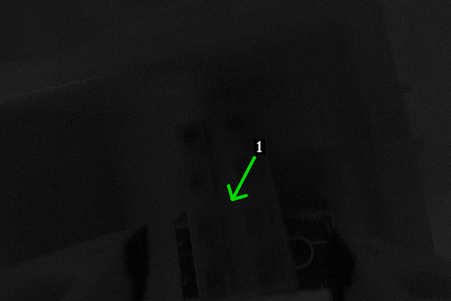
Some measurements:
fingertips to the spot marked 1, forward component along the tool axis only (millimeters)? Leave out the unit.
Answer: 29
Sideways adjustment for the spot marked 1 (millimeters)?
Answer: left: 1
